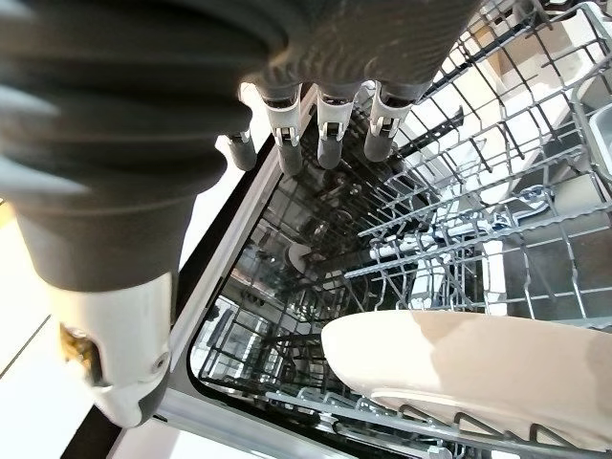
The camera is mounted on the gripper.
1. i need the depth for pixel column 226, row 244
a) 28.9 inches
b) 18.6 inches
c) 7.7 inches
d) 12.0 inches
d
2. How much distance separates the camera from pixel column 192, row 252?
a) 10.8 inches
b) 6.3 inches
c) 18.5 inches
d) 3.7 inches
a
3. How far does the camera sit from pixel column 363, row 54?
a) 2.8 inches
b) 1.9 inches
c) 1.3 inches
d) 0.9 inches
a
